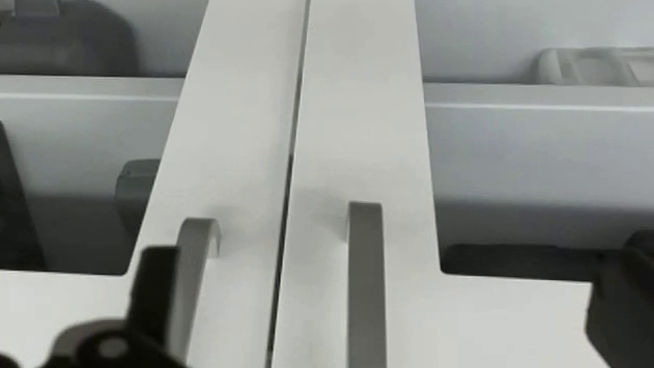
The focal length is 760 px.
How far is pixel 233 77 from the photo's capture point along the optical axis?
0.417m

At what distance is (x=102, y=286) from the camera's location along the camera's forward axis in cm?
31.3

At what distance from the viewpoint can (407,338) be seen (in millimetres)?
283

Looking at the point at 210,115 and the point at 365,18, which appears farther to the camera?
the point at 365,18

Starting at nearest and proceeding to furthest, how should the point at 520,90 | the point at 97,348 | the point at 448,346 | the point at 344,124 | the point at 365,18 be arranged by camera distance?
the point at 97,348
the point at 448,346
the point at 344,124
the point at 365,18
the point at 520,90

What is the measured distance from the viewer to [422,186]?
1.136 ft

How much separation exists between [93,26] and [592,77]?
0.438 meters

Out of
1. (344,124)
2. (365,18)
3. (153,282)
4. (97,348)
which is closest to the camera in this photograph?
(97,348)

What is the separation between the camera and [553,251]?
57.5 centimetres

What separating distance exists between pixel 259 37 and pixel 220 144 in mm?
100

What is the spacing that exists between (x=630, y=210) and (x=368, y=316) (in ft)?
1.193

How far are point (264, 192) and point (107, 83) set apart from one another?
225mm

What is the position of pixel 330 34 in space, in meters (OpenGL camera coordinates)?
(0.001, 0.086, -0.442)

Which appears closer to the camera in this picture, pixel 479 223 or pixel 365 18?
pixel 365 18

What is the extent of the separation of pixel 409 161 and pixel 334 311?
96mm

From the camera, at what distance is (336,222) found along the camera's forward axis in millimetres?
327

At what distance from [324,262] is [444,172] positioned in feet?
0.851

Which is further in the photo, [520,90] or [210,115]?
[520,90]

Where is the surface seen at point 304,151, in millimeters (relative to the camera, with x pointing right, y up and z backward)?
(-11, 15, -363)

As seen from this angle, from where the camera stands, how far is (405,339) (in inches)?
11.12

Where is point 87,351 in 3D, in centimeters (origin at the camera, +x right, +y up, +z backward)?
(-3.6, -2.5, -11.0)

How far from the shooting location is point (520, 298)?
0.983ft

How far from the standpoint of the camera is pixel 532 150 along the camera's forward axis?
0.535 meters
